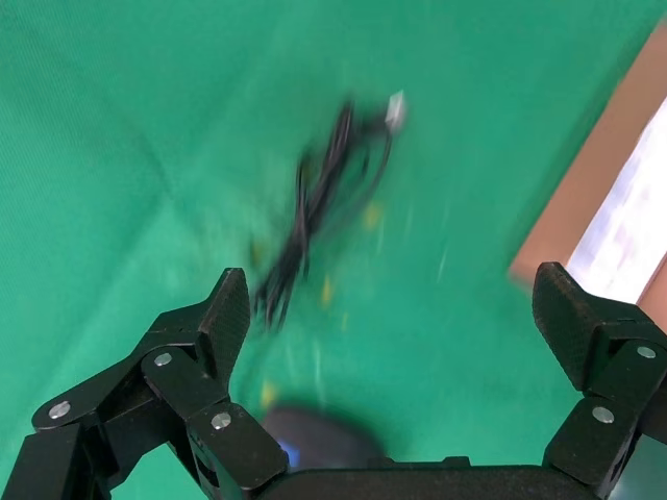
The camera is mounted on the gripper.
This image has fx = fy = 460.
Measure how far the black mouse located at (x=318, y=439) and the spot at (x=659, y=250) are from each other. Report lengths in centimeters. Number only. 36.3
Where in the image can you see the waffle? no waffle in this image
I need the depth offset of the spot at (x=532, y=256) relative to the spot at (x=241, y=65), please. Report lengths in centimeters. Number only. 9.2
